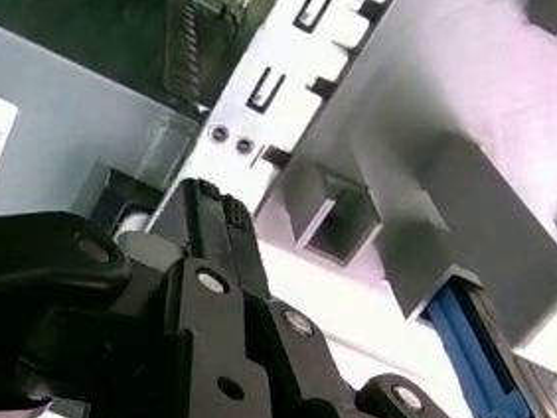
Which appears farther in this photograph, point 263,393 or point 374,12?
point 374,12

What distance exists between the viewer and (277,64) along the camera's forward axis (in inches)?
7.54

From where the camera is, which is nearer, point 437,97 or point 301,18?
point 301,18

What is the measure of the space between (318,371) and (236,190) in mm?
96

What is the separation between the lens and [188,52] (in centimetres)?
26.4

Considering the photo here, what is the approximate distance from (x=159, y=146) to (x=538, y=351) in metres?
0.150

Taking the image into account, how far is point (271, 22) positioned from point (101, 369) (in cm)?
10.5

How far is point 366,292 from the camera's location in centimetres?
43.5

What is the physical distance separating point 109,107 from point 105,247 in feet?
0.324

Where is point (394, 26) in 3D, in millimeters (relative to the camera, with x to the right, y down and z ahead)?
(49, -80, 365)

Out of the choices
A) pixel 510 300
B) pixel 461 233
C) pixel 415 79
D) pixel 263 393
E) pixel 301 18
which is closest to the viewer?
pixel 263 393

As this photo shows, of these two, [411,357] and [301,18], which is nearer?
[301,18]

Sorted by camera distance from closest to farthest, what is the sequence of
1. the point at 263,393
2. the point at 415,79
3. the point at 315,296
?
the point at 263,393, the point at 415,79, the point at 315,296

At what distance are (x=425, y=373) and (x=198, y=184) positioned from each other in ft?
1.092

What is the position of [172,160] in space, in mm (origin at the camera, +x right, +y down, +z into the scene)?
(-29, -13, 214)

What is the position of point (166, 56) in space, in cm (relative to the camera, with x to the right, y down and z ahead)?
(-3.6, -4.8, 25.0)

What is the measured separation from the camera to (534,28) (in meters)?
0.373

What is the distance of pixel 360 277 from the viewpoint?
42.5 cm

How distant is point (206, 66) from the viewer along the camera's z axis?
25.9 cm

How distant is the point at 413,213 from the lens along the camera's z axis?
1.343 ft

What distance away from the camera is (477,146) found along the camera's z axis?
38.6 cm

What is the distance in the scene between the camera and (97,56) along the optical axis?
0.706 ft

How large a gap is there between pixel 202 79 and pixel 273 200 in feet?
0.524
